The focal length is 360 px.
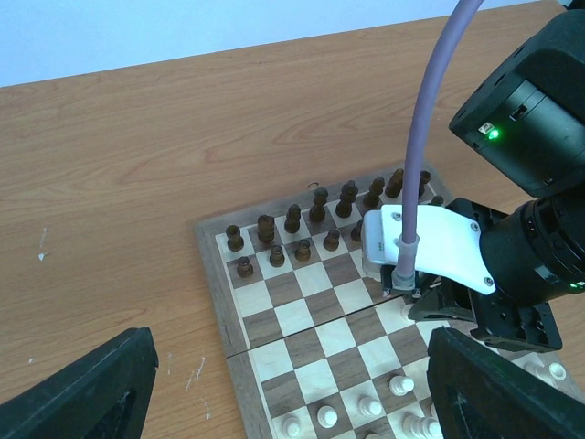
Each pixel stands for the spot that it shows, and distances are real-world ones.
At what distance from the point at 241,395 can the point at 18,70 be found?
52.1 centimetres

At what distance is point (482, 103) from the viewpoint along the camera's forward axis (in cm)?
16.8

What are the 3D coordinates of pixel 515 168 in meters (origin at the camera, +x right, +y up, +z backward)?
(0.114, 0.026, -0.178)

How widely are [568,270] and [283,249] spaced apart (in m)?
0.237

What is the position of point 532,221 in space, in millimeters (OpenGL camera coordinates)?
(140, 0, -203)

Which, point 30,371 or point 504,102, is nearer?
point 504,102

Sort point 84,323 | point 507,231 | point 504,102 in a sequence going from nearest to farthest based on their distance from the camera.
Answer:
point 504,102, point 507,231, point 84,323

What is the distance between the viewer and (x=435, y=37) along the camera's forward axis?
1.929 ft

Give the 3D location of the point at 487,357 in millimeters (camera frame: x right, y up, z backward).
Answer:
(41, -28, -72)

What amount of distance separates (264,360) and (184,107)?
35.2 cm

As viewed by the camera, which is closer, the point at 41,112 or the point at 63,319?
the point at 63,319

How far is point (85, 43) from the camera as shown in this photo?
1.586 feet

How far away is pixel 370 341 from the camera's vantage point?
0.327 metres

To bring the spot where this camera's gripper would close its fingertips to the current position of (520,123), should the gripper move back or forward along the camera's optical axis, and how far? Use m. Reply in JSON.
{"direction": "forward", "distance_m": 0.067}

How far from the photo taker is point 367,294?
0.348 m

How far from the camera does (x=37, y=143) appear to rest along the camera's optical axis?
45.3 centimetres

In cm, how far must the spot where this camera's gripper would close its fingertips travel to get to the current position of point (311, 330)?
24.4

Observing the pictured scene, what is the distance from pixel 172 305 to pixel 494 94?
32.4 cm

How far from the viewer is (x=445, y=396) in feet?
0.278

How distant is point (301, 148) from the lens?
0.463 metres

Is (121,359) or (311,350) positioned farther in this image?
(311,350)

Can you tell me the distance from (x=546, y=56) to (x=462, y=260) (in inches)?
4.67

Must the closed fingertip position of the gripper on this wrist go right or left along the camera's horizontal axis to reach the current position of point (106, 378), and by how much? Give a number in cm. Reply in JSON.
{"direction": "left", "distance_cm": 3.8}

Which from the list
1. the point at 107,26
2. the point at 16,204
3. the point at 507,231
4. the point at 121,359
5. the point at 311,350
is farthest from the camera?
the point at 107,26

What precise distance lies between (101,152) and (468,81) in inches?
20.99

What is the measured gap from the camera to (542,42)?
0.148 meters

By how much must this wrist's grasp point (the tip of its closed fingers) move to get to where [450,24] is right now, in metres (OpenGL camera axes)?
(0.057, 0.104, -0.031)
